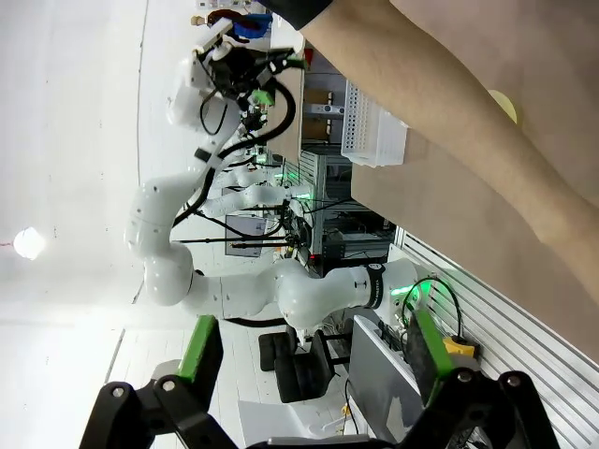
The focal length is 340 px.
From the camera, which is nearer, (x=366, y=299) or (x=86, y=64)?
(x=366, y=299)

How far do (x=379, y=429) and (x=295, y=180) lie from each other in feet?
5.490

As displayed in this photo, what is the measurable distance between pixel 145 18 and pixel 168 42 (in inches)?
21.10

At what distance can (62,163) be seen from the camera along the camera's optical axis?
13.074ft

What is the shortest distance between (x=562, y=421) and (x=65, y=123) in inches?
214.30

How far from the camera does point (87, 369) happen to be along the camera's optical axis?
2.773 metres

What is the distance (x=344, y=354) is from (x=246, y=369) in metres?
0.990

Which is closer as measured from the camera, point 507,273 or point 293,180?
point 507,273

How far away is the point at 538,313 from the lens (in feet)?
1.241

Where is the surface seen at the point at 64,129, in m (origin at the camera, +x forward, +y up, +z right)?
(3.844, 1.424, -3.362)

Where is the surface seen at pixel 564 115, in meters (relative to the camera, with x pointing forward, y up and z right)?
(0.322, 0.146, 0.336)

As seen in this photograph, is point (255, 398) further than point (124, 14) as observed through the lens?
No

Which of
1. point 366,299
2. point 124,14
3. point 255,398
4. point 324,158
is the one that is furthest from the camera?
point 124,14

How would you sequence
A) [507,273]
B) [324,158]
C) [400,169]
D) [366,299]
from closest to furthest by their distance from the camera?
1. [507,273]
2. [400,169]
3. [366,299]
4. [324,158]

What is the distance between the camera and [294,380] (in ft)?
8.484

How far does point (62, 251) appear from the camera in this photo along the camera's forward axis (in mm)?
4360

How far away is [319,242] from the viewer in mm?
1985

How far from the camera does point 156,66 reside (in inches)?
156.62

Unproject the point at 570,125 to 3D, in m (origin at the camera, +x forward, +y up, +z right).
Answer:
(0.316, 0.131, 0.338)

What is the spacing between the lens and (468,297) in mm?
712

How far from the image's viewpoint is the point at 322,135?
3491mm

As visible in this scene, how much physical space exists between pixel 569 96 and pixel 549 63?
0.192ft

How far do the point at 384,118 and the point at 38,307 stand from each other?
4.918 metres
